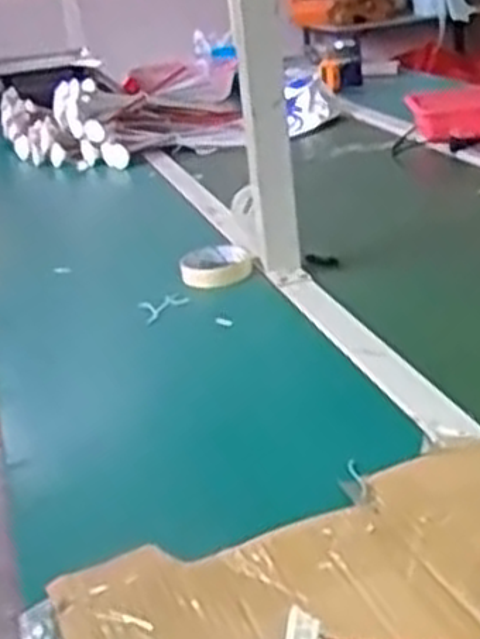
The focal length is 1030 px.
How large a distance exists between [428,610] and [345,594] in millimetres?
51

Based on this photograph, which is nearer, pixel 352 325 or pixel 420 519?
pixel 420 519

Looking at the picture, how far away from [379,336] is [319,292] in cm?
8.4

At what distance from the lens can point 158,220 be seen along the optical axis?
1.819 m

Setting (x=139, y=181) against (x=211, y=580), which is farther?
(x=139, y=181)

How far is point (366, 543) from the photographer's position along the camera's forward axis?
644 mm

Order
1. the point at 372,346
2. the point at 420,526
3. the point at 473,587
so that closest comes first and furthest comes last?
the point at 473,587, the point at 420,526, the point at 372,346

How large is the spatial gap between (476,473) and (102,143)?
132.7 centimetres

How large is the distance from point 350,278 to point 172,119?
100.9 cm

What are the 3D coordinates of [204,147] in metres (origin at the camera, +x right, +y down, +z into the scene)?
(-0.068, -0.329, 1.961)

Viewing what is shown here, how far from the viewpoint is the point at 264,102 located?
3.652ft

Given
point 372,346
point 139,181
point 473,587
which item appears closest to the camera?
point 473,587

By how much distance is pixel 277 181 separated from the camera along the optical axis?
115.5 centimetres

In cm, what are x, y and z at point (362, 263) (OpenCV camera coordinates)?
(14.3, -6.6, 120.2)

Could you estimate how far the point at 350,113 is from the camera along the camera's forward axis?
85.97 inches

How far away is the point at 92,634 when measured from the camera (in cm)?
59.9

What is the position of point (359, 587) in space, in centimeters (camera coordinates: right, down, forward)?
(7.1, 15.7, 62.0)

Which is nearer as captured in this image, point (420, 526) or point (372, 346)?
point (420, 526)

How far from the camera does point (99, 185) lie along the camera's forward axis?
1.932 m

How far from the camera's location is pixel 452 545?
2.075 ft

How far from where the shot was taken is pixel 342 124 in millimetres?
2154

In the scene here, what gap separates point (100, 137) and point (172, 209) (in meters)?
0.241

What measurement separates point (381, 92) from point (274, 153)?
1.566 m
